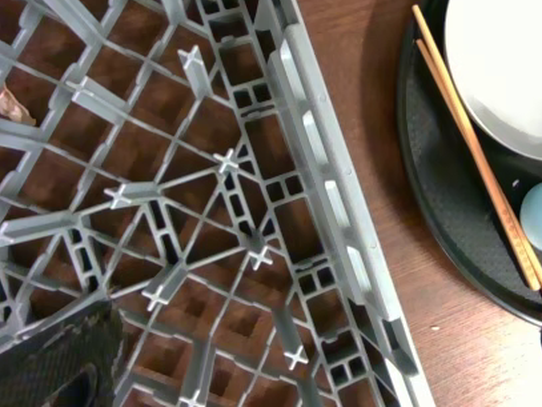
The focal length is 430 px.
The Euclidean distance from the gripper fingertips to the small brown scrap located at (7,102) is 28.2 cm.
